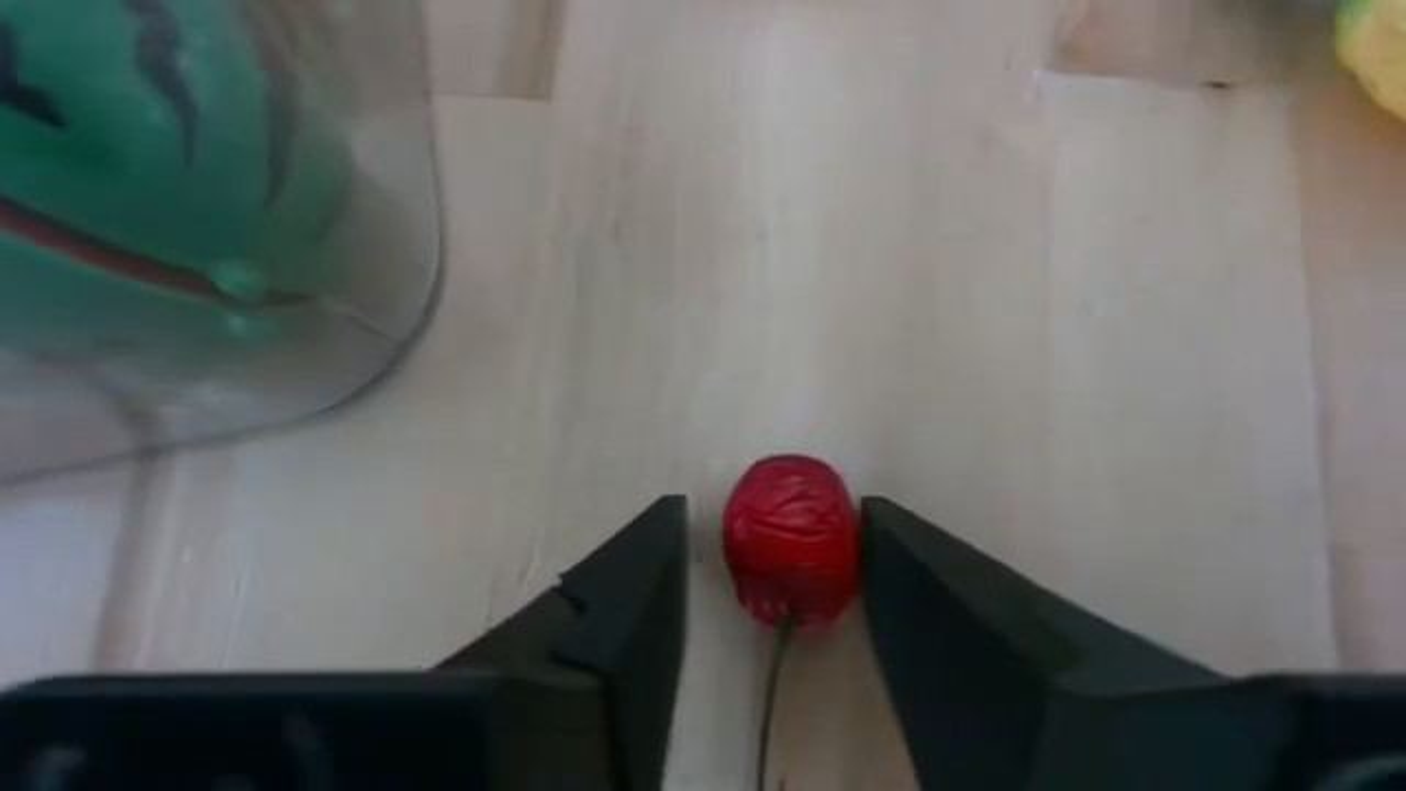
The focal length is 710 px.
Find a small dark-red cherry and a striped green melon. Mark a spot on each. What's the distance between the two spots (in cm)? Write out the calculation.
Small dark-red cherry: at (791, 535), depth ≈ 9.6 cm
Striped green melon: at (130, 152), depth ≈ 7.0 cm
Difference across the image ≈ 8.1 cm
Depth difference = 9.6 − 7.0 = 2.6 cm
Total distance = √(difference across the image² + depth difference²) = √(8.1² + 2.6²) = 8.5 cm
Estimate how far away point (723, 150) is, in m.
0.125
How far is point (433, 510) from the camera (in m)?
0.114
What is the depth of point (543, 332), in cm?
11.9
